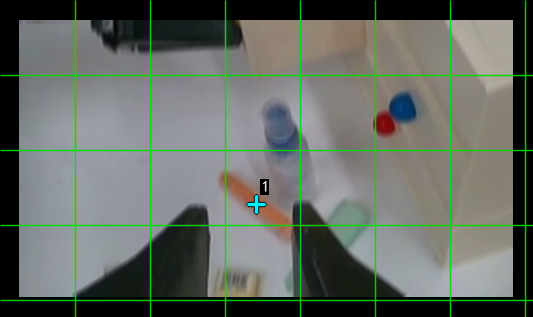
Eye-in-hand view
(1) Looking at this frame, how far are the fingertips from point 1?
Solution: roughly 33.5 centimetres
